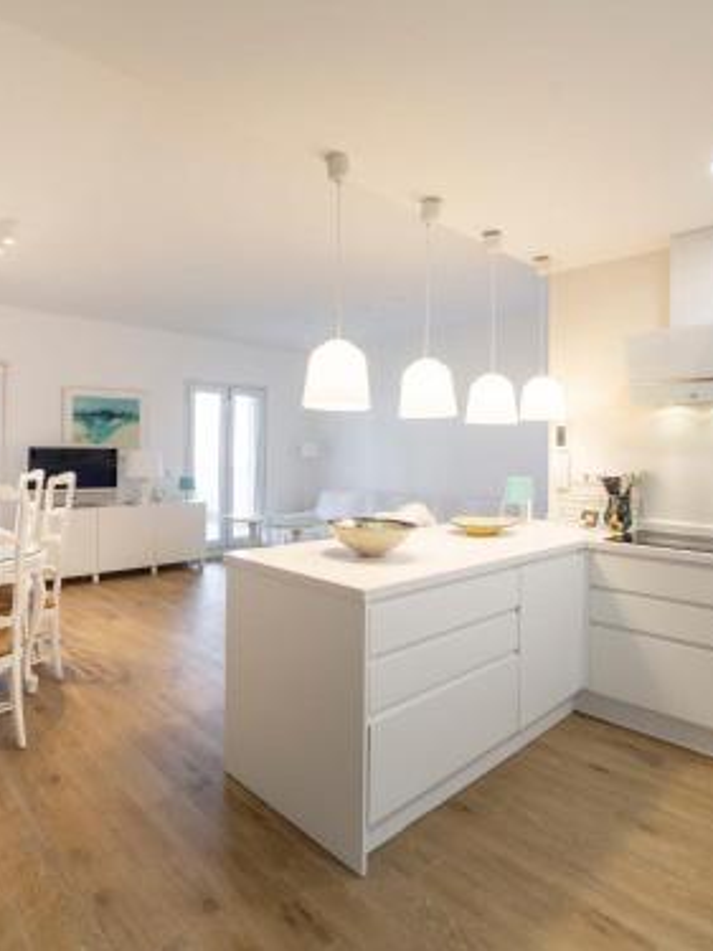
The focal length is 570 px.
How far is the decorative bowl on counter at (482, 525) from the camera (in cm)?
278.3
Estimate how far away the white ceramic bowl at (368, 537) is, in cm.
210.7
